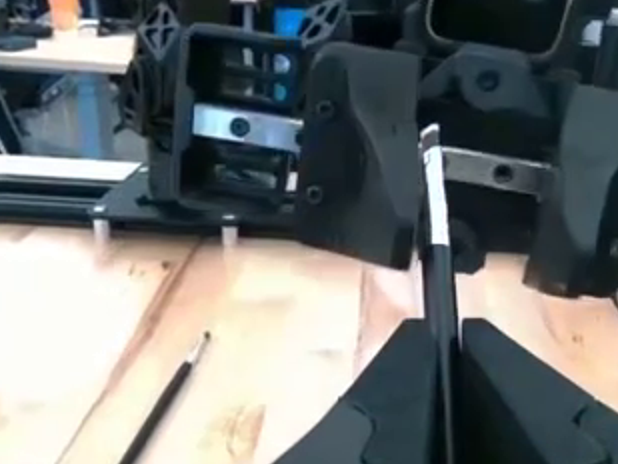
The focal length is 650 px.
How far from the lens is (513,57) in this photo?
0.629 ft

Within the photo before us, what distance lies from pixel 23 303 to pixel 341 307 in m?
0.215

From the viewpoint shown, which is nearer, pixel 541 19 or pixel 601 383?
pixel 541 19

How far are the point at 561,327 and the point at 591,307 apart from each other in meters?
0.045

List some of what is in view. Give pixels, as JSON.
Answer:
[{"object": "thin dark brush", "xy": [437, 279]}]

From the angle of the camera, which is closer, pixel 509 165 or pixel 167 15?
pixel 509 165

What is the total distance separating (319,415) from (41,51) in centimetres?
172.1

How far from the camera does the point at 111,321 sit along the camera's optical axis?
1.446 feet

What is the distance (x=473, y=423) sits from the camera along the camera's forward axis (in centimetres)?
8.8

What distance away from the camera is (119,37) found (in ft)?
6.736

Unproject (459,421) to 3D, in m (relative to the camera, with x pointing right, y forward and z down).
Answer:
(0.022, 0.091, 0.027)

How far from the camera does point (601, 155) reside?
0.167m

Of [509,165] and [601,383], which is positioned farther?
[601,383]

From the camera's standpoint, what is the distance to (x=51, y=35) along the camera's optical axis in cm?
199.4

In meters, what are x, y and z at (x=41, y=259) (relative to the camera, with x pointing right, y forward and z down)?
(-0.203, 0.525, 0.021)

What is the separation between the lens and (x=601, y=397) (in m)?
0.364

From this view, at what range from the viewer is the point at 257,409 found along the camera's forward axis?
35.8 centimetres

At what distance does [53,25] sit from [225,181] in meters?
2.104
